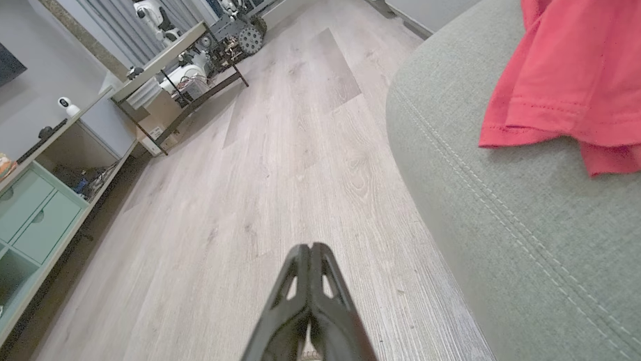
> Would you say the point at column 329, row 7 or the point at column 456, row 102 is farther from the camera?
The point at column 329, row 7.
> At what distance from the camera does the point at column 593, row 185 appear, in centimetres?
20.7 cm.
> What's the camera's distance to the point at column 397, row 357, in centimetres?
55.3 cm.
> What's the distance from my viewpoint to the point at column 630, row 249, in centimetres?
17.8 cm.
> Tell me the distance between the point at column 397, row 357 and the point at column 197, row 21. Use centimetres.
361.1 cm.
